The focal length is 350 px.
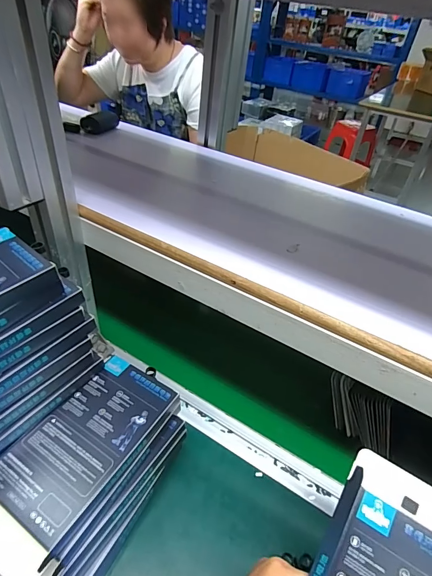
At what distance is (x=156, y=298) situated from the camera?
0.563 metres

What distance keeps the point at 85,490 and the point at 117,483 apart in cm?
3.1

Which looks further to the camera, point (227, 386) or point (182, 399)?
point (227, 386)

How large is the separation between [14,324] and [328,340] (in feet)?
0.916

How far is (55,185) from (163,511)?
37.5cm

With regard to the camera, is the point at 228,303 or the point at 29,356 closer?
the point at 29,356

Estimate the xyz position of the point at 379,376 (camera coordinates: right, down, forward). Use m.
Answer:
(0.146, 0.079, 0.316)

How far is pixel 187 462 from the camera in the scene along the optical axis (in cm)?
43.0

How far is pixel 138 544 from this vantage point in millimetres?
361

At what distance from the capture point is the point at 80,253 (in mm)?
457

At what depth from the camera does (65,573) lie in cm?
29.1

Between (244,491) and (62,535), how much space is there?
8.10 inches

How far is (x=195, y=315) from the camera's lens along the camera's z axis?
597mm

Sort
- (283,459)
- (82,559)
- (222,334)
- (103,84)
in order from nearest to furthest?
1. (82,559)
2. (283,459)
3. (222,334)
4. (103,84)

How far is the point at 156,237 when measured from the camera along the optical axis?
38.5cm

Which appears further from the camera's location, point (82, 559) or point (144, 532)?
point (144, 532)

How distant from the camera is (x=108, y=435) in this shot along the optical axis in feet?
1.112

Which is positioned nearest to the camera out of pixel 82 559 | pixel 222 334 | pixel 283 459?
pixel 82 559

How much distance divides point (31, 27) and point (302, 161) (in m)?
1.768

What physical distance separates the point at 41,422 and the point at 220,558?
225mm

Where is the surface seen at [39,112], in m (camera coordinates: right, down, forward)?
(-0.170, -0.169, 0.341)

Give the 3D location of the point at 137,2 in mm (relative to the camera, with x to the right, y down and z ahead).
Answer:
(-189, -690, 851)

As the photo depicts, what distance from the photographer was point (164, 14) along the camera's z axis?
0.937 metres
